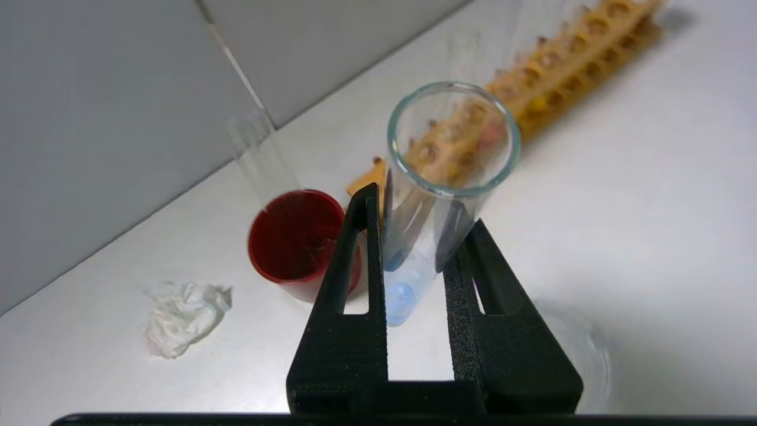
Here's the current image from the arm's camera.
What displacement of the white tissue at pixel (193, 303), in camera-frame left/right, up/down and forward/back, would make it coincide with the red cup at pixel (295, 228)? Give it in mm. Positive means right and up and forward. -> [104, 74, -20]
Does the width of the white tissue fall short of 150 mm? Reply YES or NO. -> YES
